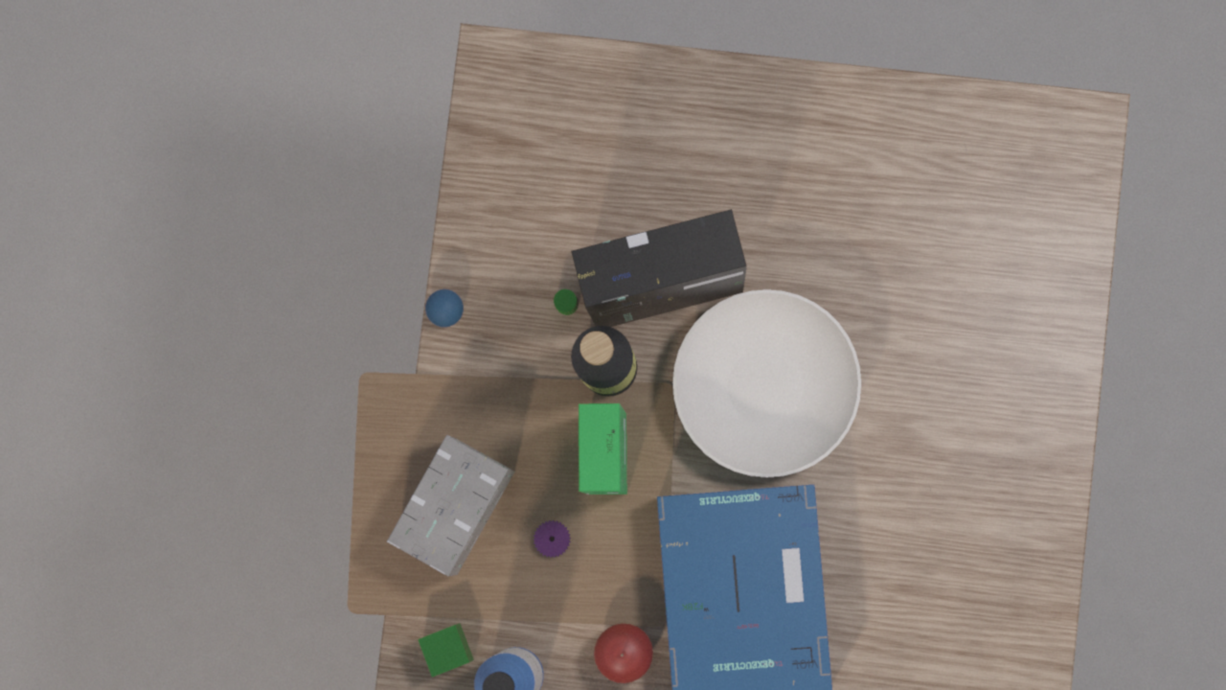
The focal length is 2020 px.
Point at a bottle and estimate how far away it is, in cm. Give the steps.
Location: (604, 360)
Endpoints: (577, 374), (631, 348)
Size in pixels = √((631 − 577)² + (374 − 348)²) = 60 px
Physical size ≈ 5.7 cm
Depth = focal length × physical size / size in pixels = 2020 × 5.7 / 60 = 191.9 cm
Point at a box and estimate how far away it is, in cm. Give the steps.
Location: (602, 448)
Endpoints: (602, 403), (602, 494)
Size in pixels = 494 − 403 = 91 px
Physical size ≈ 8.6 cm
Depth = focal length × physical size / size in pixels = 2020 × 8.6 / 91 = 190.9 cm
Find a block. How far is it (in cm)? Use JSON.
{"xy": [445, 650], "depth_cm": 205.1}
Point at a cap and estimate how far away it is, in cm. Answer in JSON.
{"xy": [565, 302], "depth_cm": 209.0}
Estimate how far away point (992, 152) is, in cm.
211.3
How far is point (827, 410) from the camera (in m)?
2.080
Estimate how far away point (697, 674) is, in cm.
201.5
